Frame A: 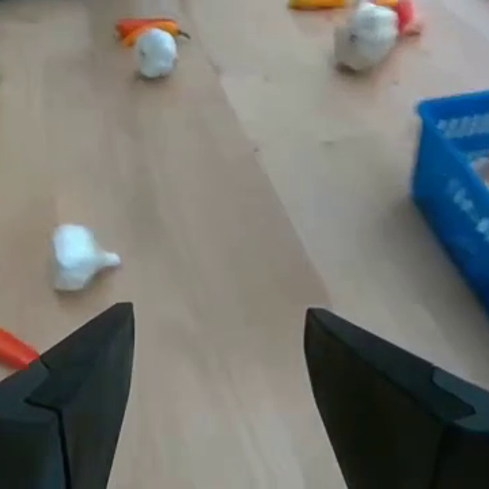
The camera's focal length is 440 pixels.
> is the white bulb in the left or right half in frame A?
left
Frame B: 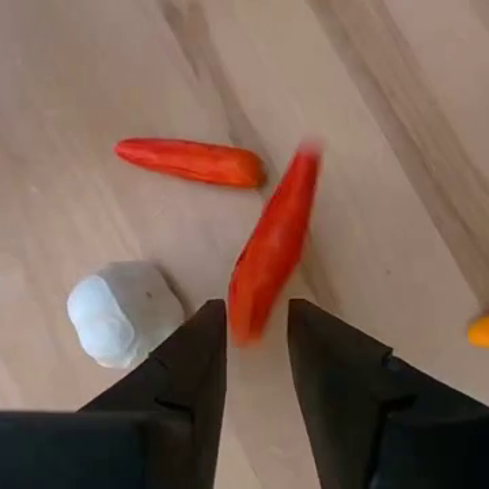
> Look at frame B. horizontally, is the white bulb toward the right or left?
left
